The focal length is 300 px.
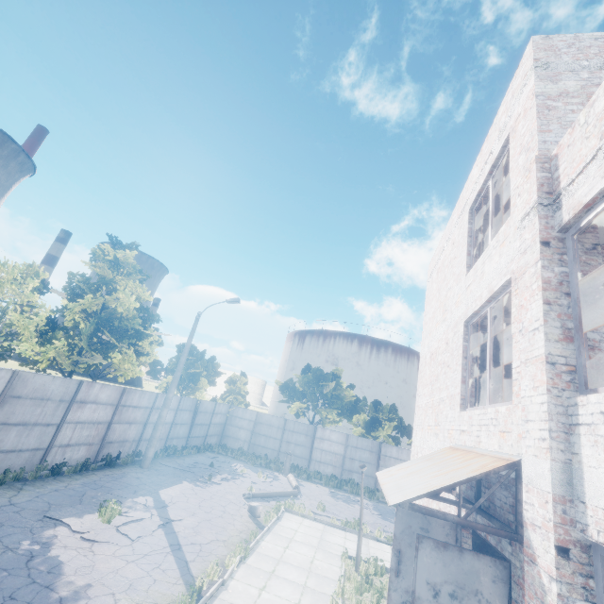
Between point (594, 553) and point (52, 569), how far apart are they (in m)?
10.2

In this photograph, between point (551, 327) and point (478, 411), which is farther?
point (478, 411)

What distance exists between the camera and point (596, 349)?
352 cm

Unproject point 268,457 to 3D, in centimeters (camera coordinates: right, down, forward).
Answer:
(-305, 1412, 2747)

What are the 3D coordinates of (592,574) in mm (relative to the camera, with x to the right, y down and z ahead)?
(2723, 2555, 2834)

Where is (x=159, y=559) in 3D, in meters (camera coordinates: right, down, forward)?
(-3.94, 7.13, 8.38)

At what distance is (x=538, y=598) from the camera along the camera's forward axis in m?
3.06

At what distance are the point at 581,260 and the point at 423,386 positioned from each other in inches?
338

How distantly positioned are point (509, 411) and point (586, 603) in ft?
7.40

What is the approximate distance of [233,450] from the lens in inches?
1029

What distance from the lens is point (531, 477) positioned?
3484 millimetres

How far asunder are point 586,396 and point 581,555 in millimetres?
1489

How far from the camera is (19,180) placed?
7044cm

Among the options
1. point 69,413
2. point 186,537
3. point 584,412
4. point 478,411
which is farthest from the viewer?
point 69,413

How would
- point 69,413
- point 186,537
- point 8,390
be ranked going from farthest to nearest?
point 69,413 > point 8,390 > point 186,537

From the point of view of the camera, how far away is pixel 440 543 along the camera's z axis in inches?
166

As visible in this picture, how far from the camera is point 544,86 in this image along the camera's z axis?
550cm

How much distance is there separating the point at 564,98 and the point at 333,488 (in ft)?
79.6

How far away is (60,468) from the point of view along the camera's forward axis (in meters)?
12.5

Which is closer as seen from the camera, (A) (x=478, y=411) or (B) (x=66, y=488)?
(A) (x=478, y=411)

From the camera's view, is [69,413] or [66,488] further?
[69,413]

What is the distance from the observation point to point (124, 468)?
50.2 feet

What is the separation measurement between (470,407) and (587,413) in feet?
13.8
